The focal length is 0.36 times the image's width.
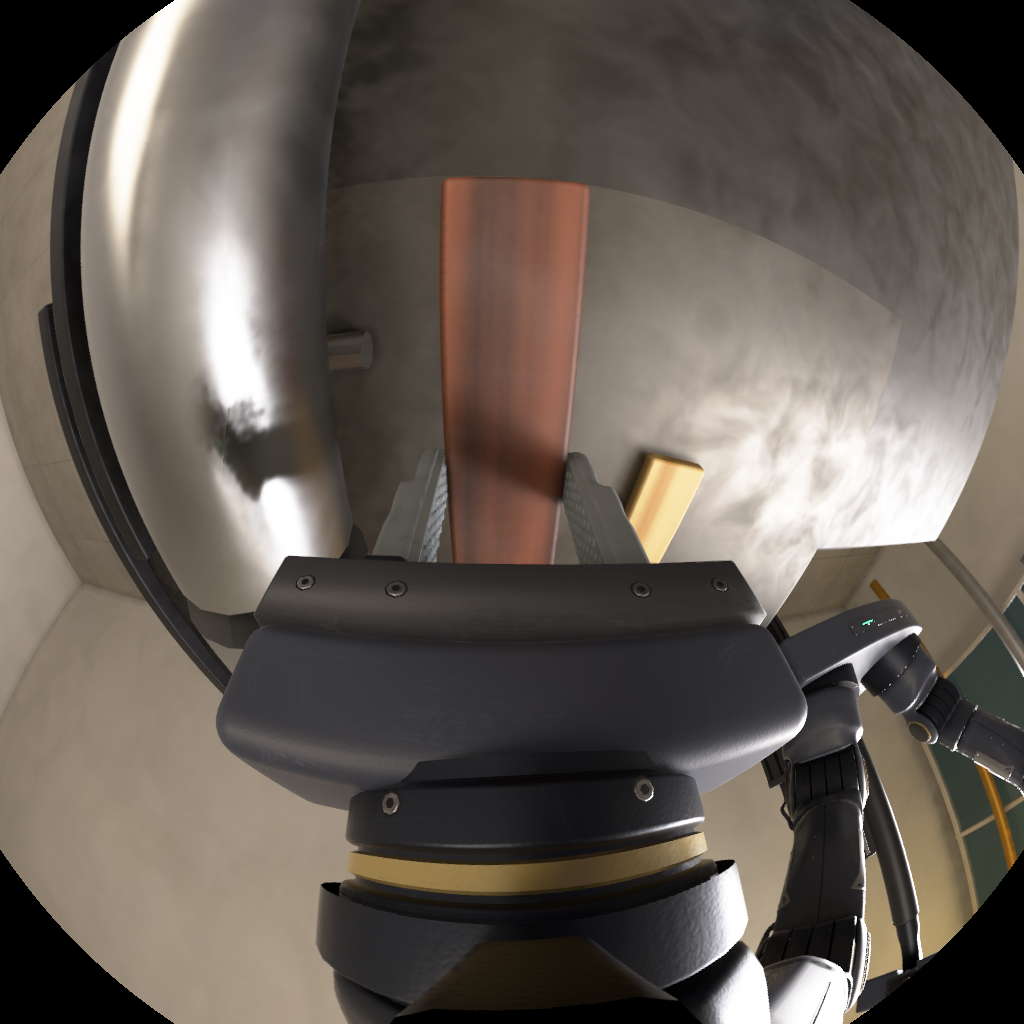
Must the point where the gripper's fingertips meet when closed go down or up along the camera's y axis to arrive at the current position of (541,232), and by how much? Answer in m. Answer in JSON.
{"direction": "up", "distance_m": 0.073}

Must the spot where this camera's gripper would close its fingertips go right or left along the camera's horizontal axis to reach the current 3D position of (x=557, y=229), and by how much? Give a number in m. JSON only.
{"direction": "right", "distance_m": 0.018}

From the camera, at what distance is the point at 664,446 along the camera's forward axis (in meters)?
0.255

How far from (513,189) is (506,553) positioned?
151 mm

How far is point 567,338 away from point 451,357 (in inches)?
1.63

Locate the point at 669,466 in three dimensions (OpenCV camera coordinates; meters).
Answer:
(0.114, -0.033, 0.250)

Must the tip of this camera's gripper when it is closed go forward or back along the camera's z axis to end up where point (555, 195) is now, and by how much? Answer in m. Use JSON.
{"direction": "back", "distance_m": 0.074}

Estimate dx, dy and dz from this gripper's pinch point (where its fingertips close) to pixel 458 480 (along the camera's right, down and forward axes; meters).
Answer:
(-0.019, 0.006, -0.013)

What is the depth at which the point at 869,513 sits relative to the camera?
308 mm

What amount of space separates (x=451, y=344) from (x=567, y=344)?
0.133 ft

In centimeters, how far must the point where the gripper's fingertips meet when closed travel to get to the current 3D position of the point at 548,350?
5.9

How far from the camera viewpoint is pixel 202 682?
4.022 ft

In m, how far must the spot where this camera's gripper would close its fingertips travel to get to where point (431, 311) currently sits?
0.116

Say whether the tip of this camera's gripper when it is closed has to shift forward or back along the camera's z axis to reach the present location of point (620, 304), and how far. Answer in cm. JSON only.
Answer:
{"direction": "forward", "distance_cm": 3.4}

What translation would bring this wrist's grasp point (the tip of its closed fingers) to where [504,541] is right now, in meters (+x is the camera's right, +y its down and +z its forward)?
(0.000, 0.032, 0.006)

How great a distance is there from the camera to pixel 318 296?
0.114 metres

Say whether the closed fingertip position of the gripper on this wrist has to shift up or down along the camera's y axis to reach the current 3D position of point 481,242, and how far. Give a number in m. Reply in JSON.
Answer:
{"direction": "up", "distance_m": 0.070}

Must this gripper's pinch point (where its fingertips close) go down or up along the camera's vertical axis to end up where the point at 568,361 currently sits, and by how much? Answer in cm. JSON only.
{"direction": "up", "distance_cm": 3.5}

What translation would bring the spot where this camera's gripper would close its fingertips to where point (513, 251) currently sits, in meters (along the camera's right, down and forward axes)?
(0.003, -0.067, -0.062)

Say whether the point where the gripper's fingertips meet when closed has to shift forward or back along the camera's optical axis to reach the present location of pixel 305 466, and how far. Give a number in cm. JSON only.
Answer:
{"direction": "back", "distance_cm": 3.4}
